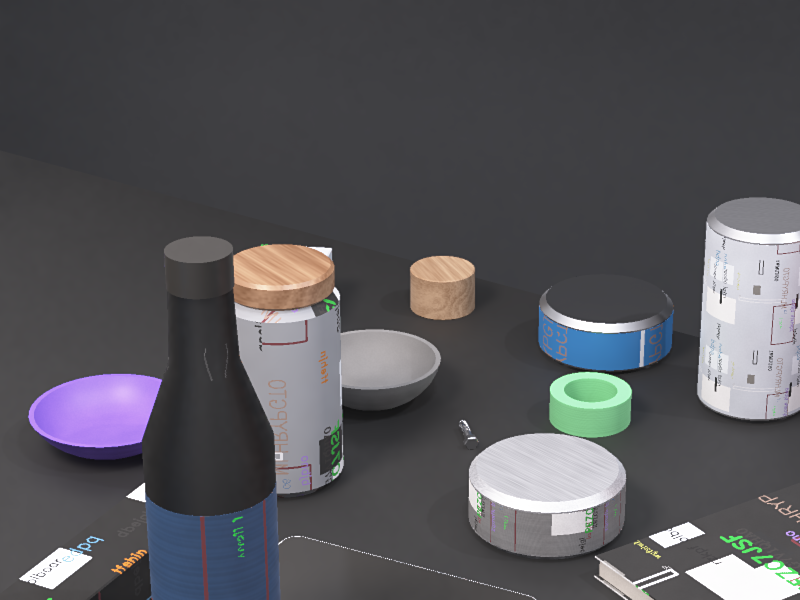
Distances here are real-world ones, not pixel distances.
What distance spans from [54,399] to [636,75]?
0.62 metres

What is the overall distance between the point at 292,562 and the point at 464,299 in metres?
0.34

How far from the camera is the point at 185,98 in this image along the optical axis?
1978 mm

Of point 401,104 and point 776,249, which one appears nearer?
point 776,249

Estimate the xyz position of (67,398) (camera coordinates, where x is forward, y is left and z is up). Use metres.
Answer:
(1.270, 0.199, -0.059)

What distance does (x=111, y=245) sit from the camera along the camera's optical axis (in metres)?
1.52

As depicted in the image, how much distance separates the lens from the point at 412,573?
1.10 meters

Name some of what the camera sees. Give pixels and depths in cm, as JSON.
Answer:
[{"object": "can", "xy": [605, 324], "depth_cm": 131.3}, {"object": "bolt", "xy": [468, 436], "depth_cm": 123.7}]

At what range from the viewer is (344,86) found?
6.109ft

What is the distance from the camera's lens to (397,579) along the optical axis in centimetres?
109.4

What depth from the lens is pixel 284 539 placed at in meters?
1.13

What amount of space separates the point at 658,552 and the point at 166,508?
0.953 ft

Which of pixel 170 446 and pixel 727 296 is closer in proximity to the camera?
pixel 170 446

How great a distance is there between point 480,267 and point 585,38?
0.802 ft

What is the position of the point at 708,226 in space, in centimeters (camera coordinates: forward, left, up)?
(124.1, -18.1, 4.3)

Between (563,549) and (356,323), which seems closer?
(563,549)

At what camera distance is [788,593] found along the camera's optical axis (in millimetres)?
1070

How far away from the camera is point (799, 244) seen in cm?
121.8
